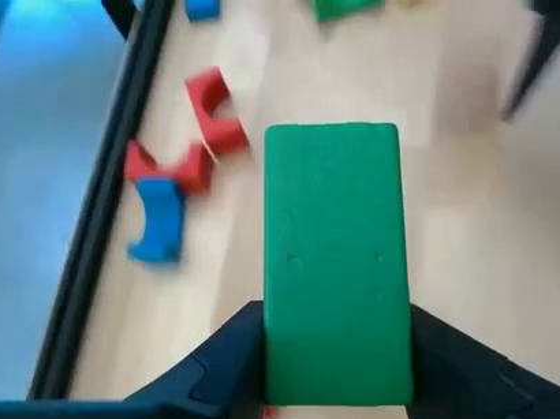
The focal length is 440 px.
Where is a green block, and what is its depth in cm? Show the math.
Location: (338, 345)
Edges: (333, 125), (339, 404)
Span in pixels = √((339 - 333)² + (404 - 125)²) = 279 px
Actual span ≈ 5.7 cm
Distance = focal length × actual span / span in pixels = 440 × 5.7 / 279 = 9.0 cm
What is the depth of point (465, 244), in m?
0.297
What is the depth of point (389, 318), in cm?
8.6
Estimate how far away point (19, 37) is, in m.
1.651
